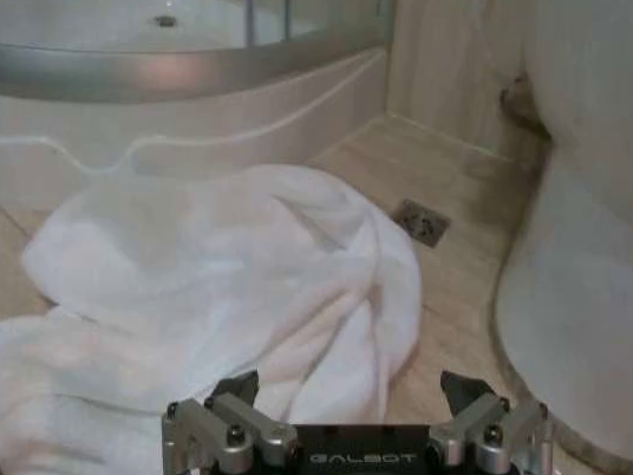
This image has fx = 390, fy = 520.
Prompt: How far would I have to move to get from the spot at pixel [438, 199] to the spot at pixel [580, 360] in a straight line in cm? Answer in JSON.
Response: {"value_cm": 43.8}

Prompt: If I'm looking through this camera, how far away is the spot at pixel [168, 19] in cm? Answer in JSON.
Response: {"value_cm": 123.9}

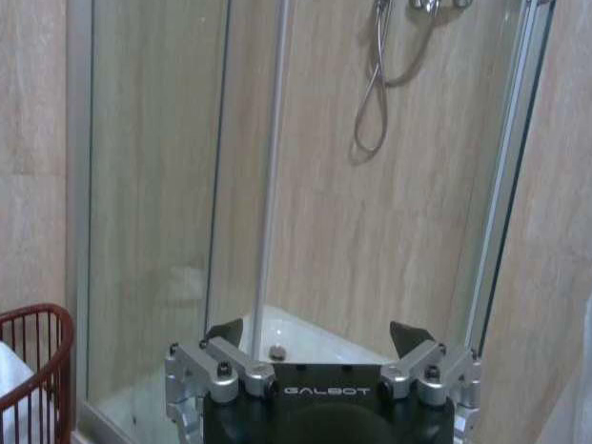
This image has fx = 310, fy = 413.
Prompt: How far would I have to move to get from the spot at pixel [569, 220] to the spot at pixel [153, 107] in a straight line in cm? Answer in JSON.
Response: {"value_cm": 123.9}

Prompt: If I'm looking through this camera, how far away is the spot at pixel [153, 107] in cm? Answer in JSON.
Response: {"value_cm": 74.2}

